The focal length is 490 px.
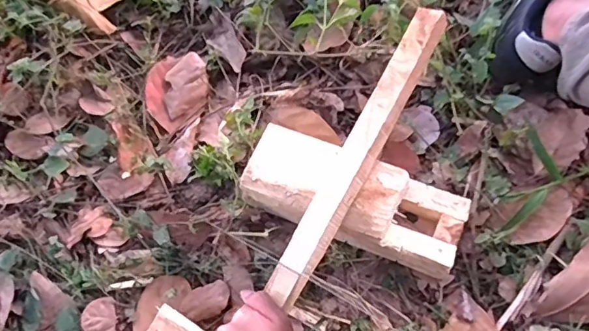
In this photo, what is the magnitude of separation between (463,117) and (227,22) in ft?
1.224

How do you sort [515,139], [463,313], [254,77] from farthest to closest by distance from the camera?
1. [254,77]
2. [515,139]
3. [463,313]

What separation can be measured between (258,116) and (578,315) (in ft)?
1.511

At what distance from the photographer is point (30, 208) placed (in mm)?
646

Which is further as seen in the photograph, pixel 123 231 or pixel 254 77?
pixel 254 77

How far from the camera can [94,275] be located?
0.598m

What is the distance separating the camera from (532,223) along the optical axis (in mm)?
604

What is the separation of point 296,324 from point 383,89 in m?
0.300

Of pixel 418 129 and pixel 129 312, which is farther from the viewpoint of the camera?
pixel 418 129

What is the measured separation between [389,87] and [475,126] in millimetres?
147

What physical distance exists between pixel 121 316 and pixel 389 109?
0.404 m

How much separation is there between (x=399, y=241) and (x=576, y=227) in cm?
21.9

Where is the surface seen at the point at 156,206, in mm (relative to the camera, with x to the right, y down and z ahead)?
(-181, 54, 644)

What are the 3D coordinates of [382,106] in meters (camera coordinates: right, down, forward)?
(0.101, -0.068, 0.564)

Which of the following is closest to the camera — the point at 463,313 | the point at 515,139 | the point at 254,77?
the point at 463,313

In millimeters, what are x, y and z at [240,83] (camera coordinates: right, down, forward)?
(-80, -121, 719)

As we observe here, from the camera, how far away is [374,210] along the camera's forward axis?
1.858 feet

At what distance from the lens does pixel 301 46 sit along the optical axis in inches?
28.13

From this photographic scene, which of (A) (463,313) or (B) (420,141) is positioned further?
(B) (420,141)

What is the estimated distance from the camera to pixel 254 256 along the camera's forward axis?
2.019 feet

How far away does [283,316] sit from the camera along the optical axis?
513 millimetres

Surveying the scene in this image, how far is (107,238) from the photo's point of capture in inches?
24.47

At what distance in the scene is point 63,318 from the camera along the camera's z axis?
22.69 inches
